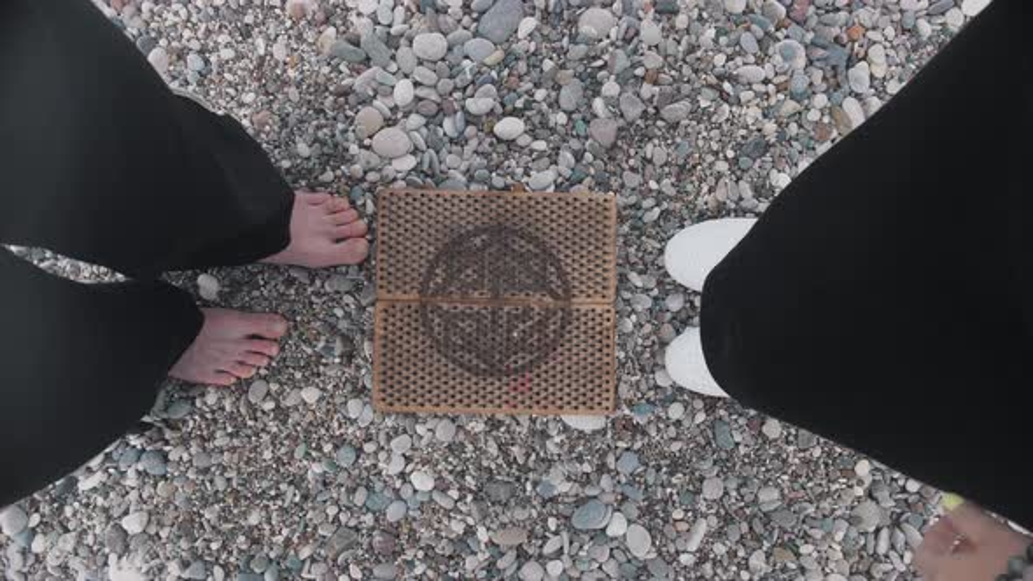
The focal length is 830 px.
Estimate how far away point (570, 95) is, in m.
1.465
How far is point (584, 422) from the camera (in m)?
1.407
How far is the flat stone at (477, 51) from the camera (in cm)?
147.1
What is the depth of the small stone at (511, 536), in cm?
138.2
